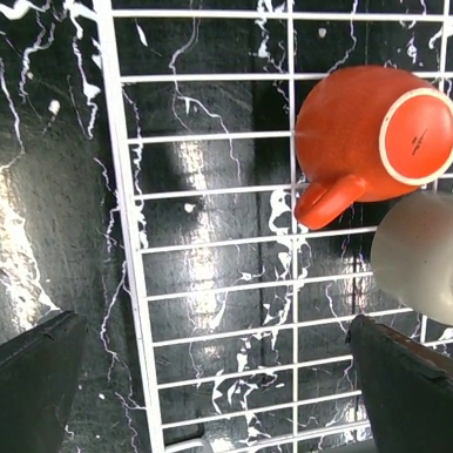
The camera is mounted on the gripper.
* **the orange mug at column 377, row 129 z-depth:** 7.1 in
* **the orange mug at column 377, row 129 real width:** 2.7 in
